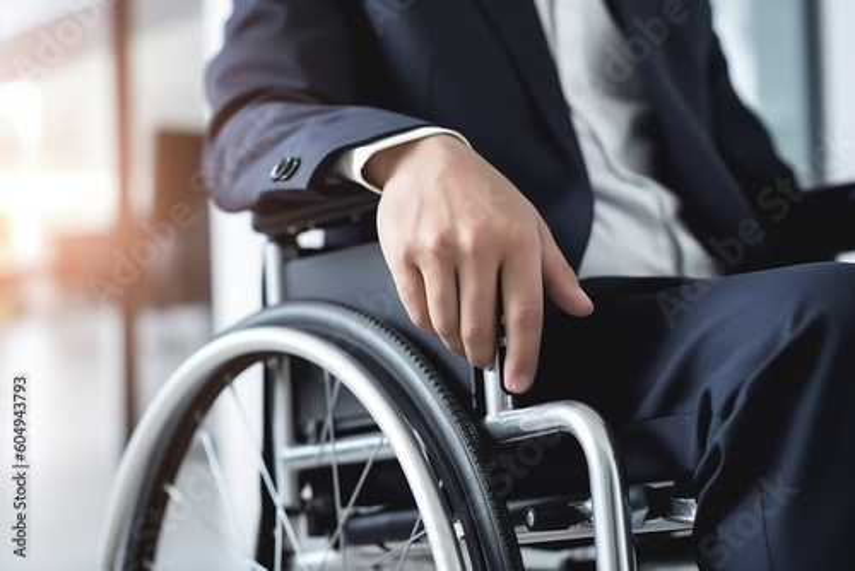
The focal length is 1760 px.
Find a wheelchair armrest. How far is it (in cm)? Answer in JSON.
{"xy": [310, 209], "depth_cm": 121.1}
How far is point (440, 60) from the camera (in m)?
1.226
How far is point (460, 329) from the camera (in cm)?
103.6
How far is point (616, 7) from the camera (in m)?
1.397
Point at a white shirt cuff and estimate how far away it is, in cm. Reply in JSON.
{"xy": [368, 151], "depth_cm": 109.7}
